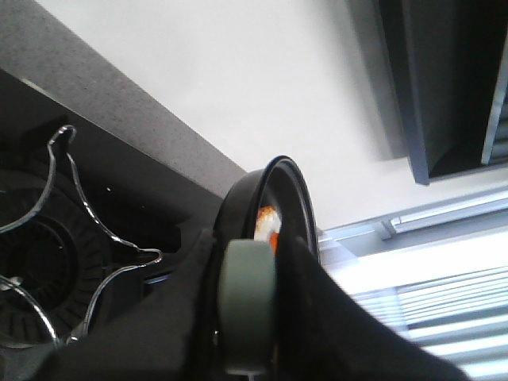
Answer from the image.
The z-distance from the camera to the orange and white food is 25 cm.
